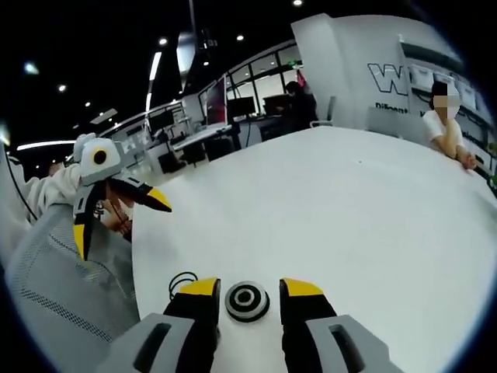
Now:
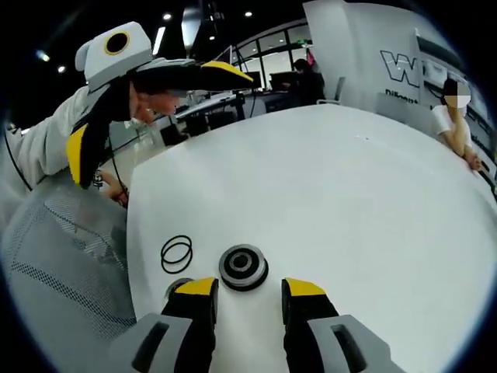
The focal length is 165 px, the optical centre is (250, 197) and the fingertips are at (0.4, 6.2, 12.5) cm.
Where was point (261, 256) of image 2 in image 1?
[262, 291]
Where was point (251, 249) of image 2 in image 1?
[253, 285]
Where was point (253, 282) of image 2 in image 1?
[256, 314]
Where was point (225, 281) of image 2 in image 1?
[231, 314]
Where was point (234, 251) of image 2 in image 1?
[238, 287]
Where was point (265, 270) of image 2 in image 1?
[267, 303]
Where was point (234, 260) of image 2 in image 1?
[239, 296]
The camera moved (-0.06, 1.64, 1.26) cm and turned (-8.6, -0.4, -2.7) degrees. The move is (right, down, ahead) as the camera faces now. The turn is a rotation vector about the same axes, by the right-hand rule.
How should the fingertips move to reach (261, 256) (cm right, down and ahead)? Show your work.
In image 1: (262, 291)
Lens distortion: too large to triangulate
Depth by eye ~ 13.7 cm
Right of the camera ~ 1.0 cm
Down from the camera ~ 5.2 cm
From the fingertips = (right, down, depth) - fingertips = (1.0, 5.2, 13.7) - (0.4, 6.2, 12.5) = (0.6, -1.0, 1.2) cm
If I closed now, would that point be between the fingertips? maybe
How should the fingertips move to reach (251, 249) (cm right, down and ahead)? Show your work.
In image 1: (253, 285)
Lens distortion: small
Without the rotation = (253, 285) rotated by (8.6, 0.4, 2.7) degrees = (251, 255)
Disparity in y = 255 - 249 = 6 px, too small to triangulate
Depth by eye ~ 14.5 cm
Right of the camera = (x - centre x) * depth / focal length = (251 - 250) * 14.5 / 165 = 0.1 cm
Down from the camera = (y - centre y) * depth / focal length = (249 - 197) * 14.5 / 165 = 4.6 cm
From the fingertips = (right, down, depth) - fingertips = (0.1, 4.6, 14.5) - (0.4, 6.2, 12.5) = (-0.3, -1.6, 2.0) cm
If I closed now, would that point be between the fingertips? no
